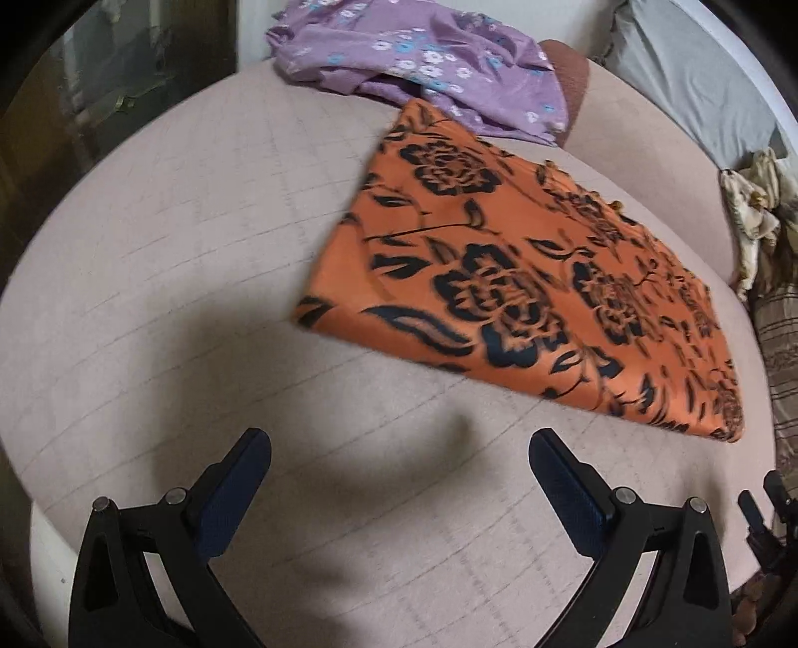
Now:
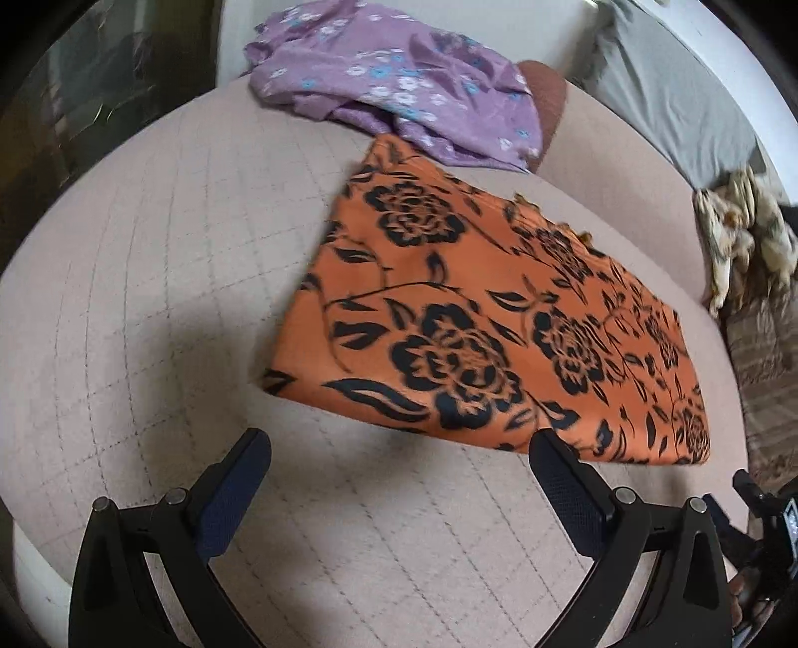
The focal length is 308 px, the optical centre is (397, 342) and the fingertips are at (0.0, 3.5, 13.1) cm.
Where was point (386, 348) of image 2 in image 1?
[428, 279]
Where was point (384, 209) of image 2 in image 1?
[419, 163]
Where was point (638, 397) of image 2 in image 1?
[677, 359]
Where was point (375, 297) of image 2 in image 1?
[414, 235]
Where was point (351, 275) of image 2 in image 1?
[389, 216]
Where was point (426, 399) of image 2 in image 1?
[470, 330]
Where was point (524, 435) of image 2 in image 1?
[570, 379]
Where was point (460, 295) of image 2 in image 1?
[499, 238]
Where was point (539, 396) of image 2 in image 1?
[585, 339]
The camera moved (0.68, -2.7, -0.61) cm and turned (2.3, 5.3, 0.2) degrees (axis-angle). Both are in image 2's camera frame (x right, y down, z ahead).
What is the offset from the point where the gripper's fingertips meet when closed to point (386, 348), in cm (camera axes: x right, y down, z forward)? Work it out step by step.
In image 1: (428, 279)
Lens distortion: small
With the camera's turn undone = (428, 279) rotated by (-2.3, -5.3, -0.2) degrees = (399, 292)
Parallax in y = 292 - 348 = -56 px
Pixels from centre = 292 - 342 = -50 px
Depth = (focal length × move down - pixels from centre × move ahead) / parallax = (308 × (-2.7) - (-50) × (-0.61)) / (-56) = (-831.6 - 30.5) / (-56) = -862.1 / (-56) = 15.4 cm
Right of the camera = (x - centre x) × depth / focal length = (386 - 397) × 15.4 / 308 = -0.6 cm
Down from the camera = (y - centre y) × depth / focal length = (348 - 342) × 15.4 / 308 = 0.3 cm
From the fingertips = (right, down, depth) - fingertips = (-0.6, 0.3, 15.4) - (0.0, 3.5, 13.1) = (-0.6, -3.2, 2.3) cm
If I closed now, would that point be between the fingertips? no
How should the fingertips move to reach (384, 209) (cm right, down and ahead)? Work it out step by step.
In image 1: (419, 163)
Lens distortion: too large to triangulate
Depth ≈ 21.1 cm
Right of the camera ≈ -0.9 cm
Down from the camera ≈ -9.8 cm
From the fingertips = (right, down, depth) - fingertips = (-0.9, -9.8, 21.1) - (0.0, 3.5, 13.1) = (-0.9, -13.3, 8.0) cm
If I closed now, would that point be between the fingertips? no
